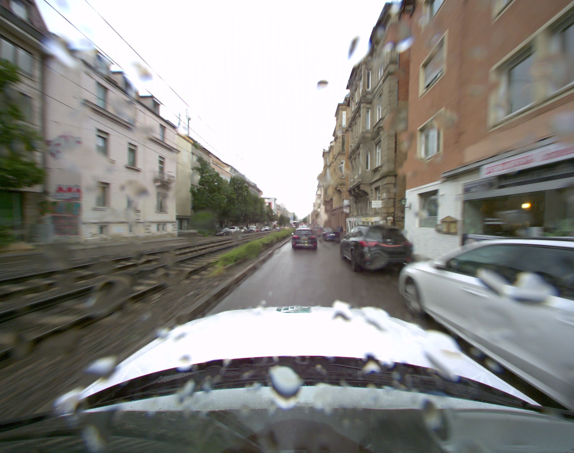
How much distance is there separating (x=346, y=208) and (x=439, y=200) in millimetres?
17501

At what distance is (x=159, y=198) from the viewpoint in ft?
84.6

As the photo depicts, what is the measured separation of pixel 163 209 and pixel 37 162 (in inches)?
578

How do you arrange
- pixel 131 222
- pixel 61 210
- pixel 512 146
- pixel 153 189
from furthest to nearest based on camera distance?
pixel 153 189 → pixel 131 222 → pixel 61 210 → pixel 512 146

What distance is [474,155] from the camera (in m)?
7.39

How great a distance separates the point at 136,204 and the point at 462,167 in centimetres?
2634

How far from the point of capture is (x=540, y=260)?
1910 millimetres

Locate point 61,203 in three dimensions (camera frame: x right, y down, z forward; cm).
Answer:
(-1788, -167, 1671)

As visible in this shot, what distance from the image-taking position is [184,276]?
6524 mm

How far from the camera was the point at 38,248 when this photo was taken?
1243 cm

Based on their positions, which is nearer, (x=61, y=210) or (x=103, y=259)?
(x=103, y=259)

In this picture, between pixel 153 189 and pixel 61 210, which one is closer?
pixel 61 210

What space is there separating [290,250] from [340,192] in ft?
74.7

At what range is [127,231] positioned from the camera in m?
20.9

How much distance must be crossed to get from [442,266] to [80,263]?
11.4 meters

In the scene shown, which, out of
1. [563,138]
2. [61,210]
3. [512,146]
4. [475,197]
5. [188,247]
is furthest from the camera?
[61,210]

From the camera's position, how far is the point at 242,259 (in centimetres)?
806

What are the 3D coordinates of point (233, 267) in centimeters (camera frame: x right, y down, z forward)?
(-174, 128, 655)

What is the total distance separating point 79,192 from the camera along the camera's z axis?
54.5 ft

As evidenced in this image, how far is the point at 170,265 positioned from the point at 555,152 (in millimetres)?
11409

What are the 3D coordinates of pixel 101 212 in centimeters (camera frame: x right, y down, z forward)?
(-1609, -103, 1819)

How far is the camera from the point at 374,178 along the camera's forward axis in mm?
17203

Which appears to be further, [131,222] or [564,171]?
[131,222]
